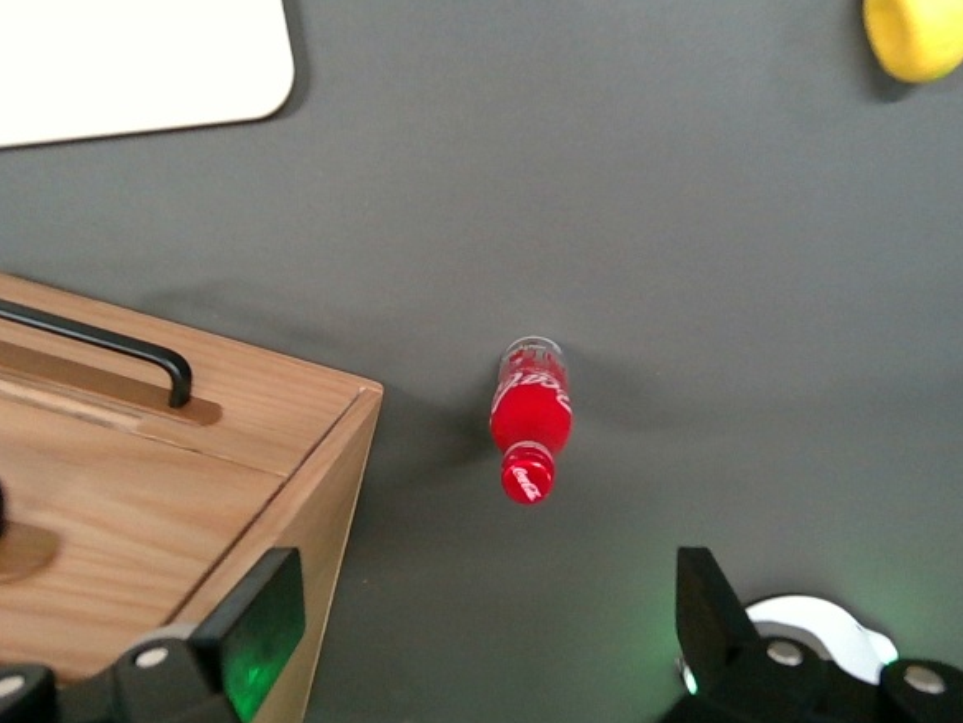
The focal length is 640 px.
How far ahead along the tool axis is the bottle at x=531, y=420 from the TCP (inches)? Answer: 8.8 inches
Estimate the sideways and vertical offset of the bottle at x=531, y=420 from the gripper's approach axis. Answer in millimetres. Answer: right: 14 millimetres; down: 21 millimetres
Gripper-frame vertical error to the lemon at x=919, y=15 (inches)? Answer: up: 8.7 inches
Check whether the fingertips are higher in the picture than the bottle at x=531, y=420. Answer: no
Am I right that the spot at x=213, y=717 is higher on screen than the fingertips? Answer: no
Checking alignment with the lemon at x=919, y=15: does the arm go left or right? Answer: right
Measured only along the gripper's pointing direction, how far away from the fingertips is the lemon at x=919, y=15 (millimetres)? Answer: 263 millimetres
